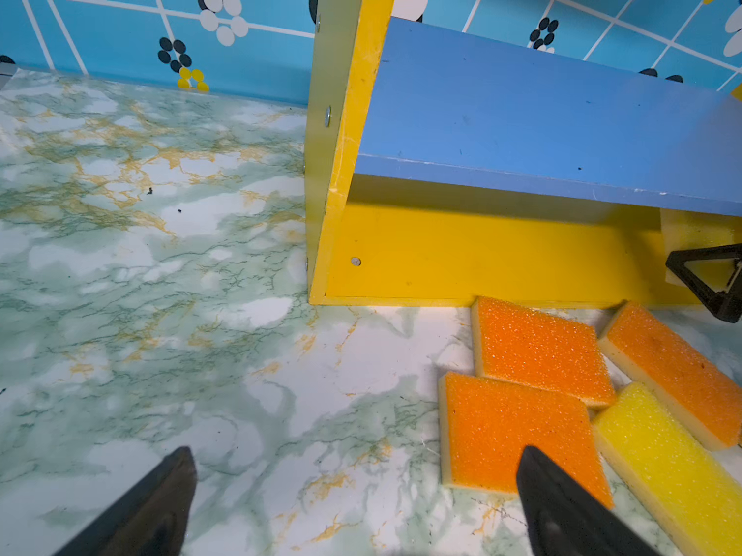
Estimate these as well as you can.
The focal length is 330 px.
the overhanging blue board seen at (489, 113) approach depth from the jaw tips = 8 in
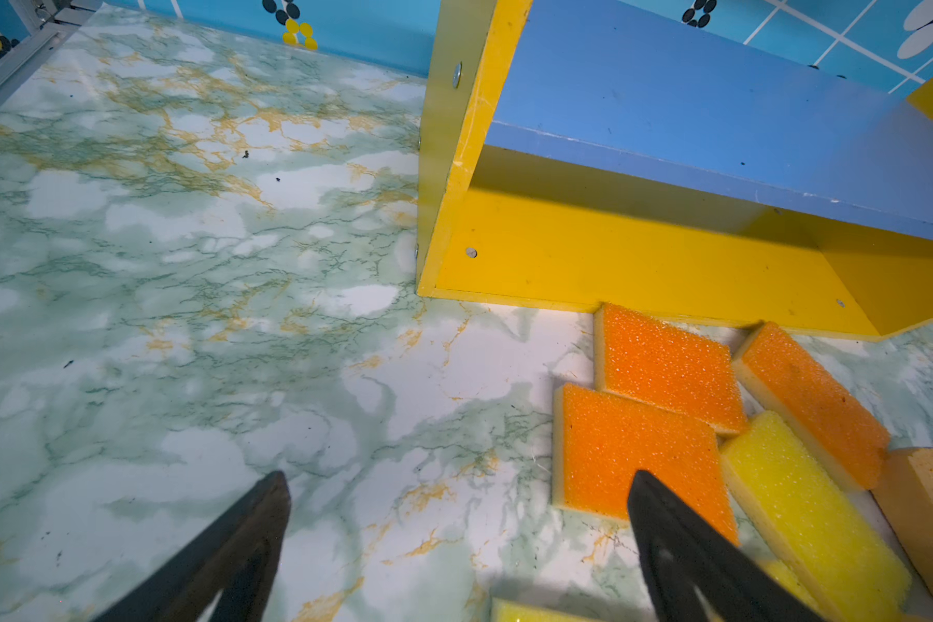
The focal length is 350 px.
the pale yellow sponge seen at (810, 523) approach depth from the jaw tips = 3 in
